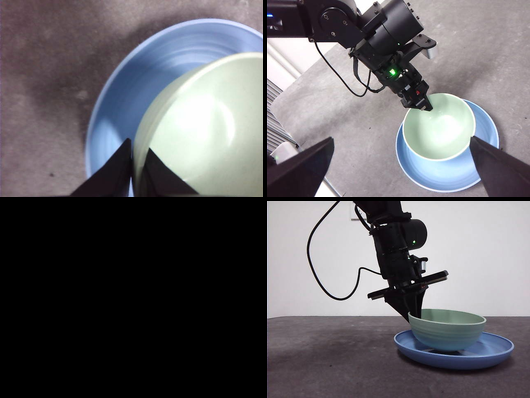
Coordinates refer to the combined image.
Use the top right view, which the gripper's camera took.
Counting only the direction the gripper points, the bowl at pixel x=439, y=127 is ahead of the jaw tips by 23.2 centimetres.
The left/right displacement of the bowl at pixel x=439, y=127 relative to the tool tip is 7.8 centimetres to the right.
